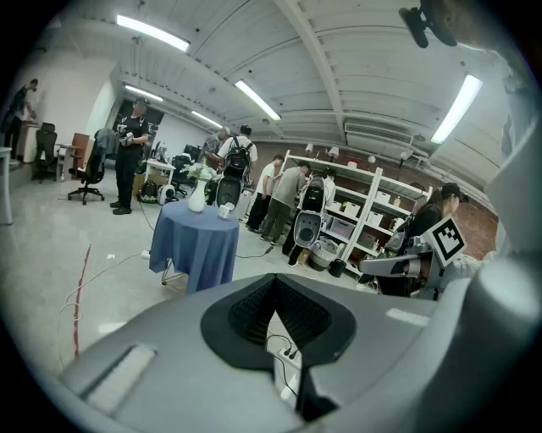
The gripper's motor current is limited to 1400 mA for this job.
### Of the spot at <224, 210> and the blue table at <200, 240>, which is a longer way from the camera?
The spot at <224, 210>.

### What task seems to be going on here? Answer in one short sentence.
The gripper seems to be facing a small round table with a vase on it, perhaps to handle something there, but it isn't holding anything yet.

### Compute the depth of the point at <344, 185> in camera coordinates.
2.56m.

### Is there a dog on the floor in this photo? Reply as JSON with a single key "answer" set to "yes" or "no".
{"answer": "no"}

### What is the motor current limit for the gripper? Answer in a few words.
1400 mA

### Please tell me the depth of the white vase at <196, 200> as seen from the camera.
0.72m.

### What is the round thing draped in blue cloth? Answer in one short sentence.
It is a small round table covered with a blue tablecloth.

